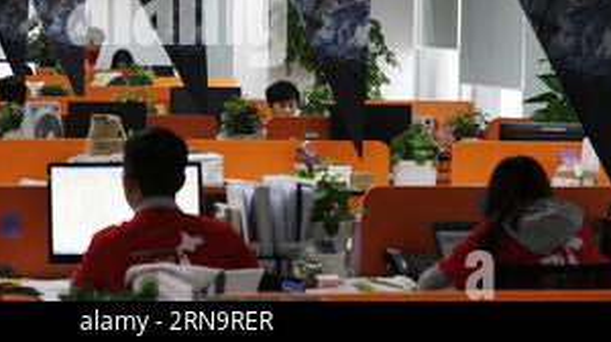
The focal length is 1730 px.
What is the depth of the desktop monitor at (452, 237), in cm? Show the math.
Opposite edges: (430, 226), (474, 226)
Actual size: about 15.9 cm
Apparent size = 474 - 430 = 44 px
Depth = focal length * actual size / apparent size = 1730 * 15.9 / 44 = 625.2 cm
